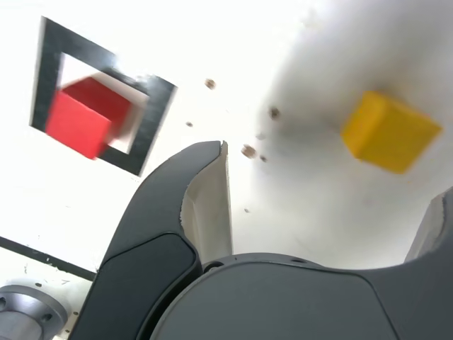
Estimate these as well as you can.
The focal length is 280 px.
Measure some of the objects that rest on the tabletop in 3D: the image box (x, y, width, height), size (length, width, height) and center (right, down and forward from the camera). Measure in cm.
- yellow cube: [342, 91, 100, 83]; [4.1, 4.1, 3.8]; [11.3, -2.9, 19.7] cm
- red cube: [46, 77, 85, 82]; [4.4, 4.1, 4.1]; [-10.3, -4.2, 21.2] cm

